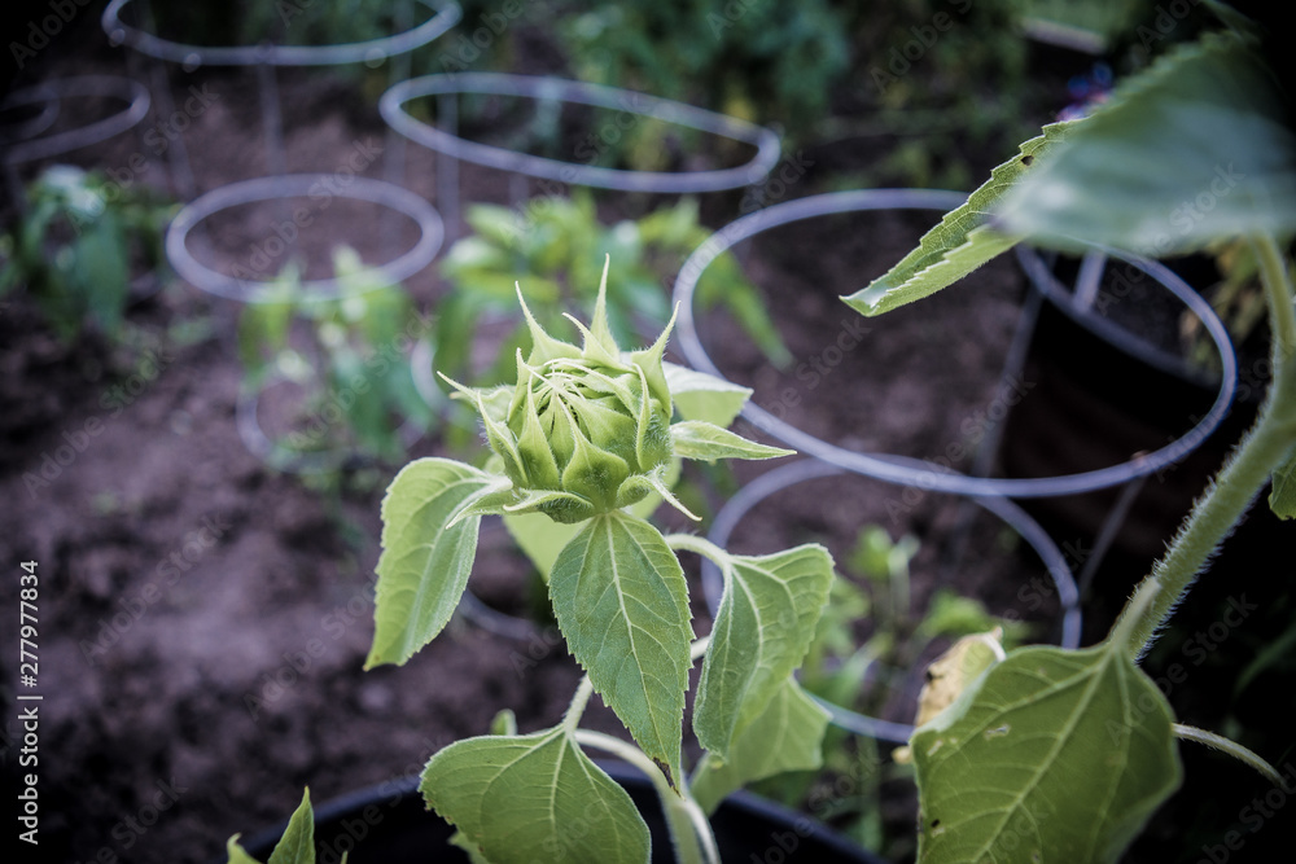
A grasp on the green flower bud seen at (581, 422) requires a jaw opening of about 0.070 m.
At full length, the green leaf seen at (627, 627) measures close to 0.088 m.
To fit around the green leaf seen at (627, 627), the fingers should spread 0.039 m.
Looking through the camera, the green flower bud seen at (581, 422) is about 0.411 m away.
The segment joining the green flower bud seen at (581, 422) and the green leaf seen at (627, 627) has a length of 0.067 m.
